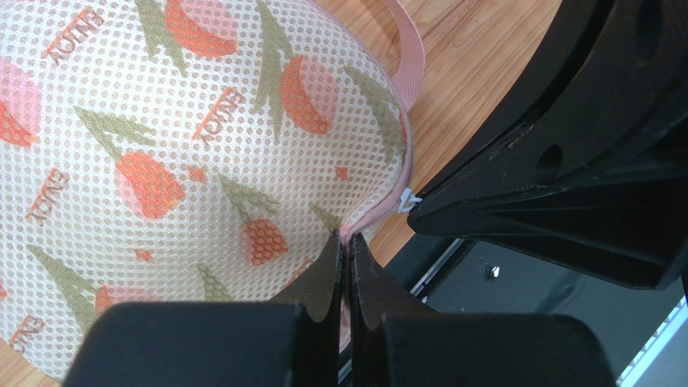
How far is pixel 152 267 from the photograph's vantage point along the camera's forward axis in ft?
0.419

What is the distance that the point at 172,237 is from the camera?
0.126 meters

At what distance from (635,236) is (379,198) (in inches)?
3.08

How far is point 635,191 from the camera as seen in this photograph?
0.272 feet

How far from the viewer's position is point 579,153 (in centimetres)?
6.1

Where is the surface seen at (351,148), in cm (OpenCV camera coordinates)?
(0.1, -2.0, 13.9)

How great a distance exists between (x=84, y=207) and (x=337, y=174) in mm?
91

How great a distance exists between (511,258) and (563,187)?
0.440 ft

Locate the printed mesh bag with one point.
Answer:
(185, 162)

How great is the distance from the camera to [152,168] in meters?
0.122

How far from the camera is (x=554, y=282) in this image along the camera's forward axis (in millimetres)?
193

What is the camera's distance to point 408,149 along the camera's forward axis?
13.7cm

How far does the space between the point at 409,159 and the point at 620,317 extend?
16.7 cm

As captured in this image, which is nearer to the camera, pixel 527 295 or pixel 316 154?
pixel 316 154

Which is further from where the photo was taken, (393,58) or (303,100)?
(393,58)

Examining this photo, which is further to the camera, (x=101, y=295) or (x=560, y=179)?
(x=101, y=295)

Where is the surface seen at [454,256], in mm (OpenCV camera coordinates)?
(58, 33, 191)

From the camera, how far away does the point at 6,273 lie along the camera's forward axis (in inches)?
4.79
